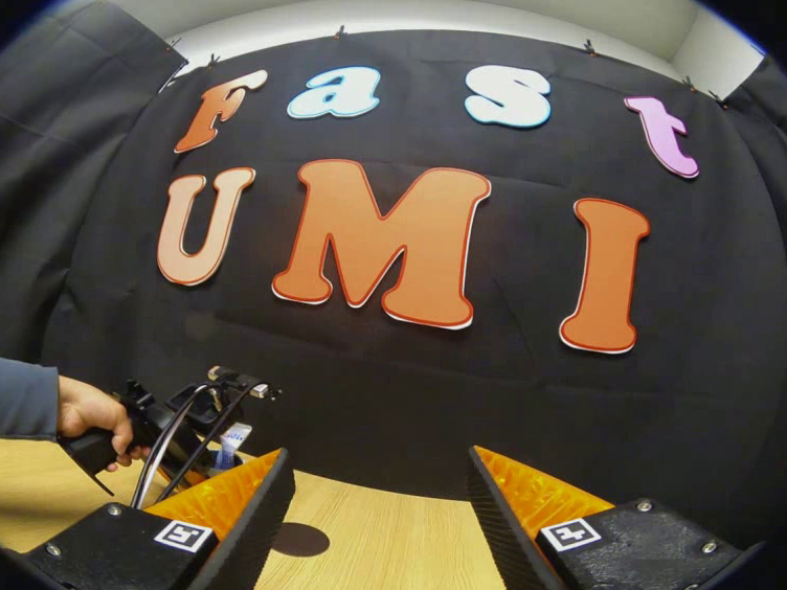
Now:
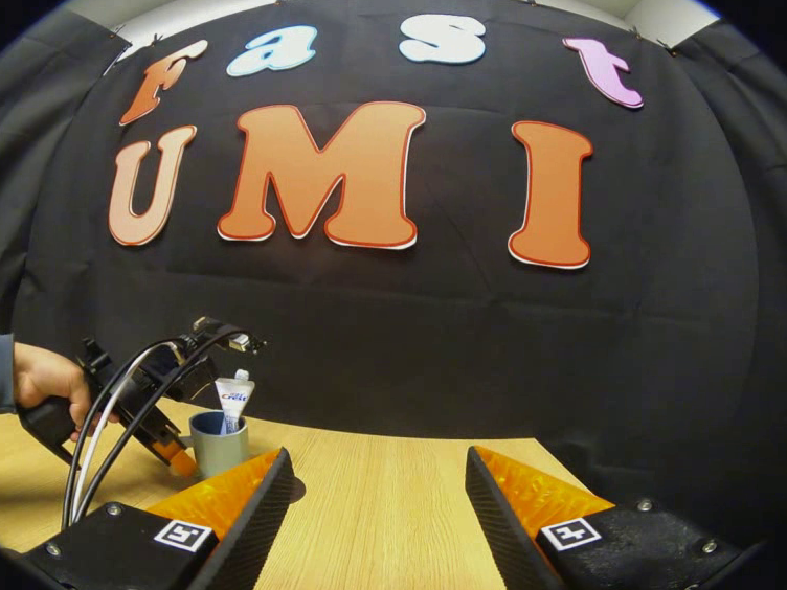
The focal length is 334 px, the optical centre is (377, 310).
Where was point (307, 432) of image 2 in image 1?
[339, 486]
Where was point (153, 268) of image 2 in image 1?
[201, 311]
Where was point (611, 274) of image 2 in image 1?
[652, 356]
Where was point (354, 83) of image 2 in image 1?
[418, 141]
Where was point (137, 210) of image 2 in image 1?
[188, 249]
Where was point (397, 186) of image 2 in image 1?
[458, 265]
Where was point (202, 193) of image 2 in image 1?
[258, 243]
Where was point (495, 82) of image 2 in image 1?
[559, 150]
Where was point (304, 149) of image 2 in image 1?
[366, 213]
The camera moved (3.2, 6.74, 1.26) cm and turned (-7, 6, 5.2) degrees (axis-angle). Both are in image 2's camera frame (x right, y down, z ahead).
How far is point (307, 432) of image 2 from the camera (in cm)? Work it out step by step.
Match in image 1: (339, 486)
Lens distortion: too large to triangulate
Depth ≈ 58.8 cm
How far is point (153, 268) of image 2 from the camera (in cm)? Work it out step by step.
Match in image 1: (201, 311)
Lens distortion: too large to triangulate
Depth ≈ 59.8 cm
